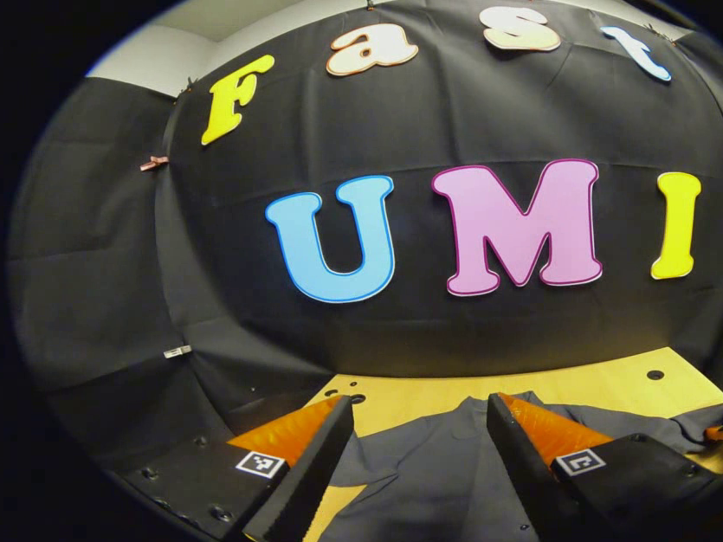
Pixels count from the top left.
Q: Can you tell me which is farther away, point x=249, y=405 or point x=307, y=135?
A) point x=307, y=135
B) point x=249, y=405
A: B
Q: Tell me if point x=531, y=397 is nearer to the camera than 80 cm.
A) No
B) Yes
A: B
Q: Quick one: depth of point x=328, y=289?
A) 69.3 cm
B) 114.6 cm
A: A
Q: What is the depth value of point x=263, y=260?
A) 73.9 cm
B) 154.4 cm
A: A
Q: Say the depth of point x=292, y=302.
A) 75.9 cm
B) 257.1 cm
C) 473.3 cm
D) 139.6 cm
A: A
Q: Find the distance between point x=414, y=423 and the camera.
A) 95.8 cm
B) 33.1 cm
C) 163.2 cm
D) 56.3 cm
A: D
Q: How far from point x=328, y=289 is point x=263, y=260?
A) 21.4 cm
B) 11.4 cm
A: A
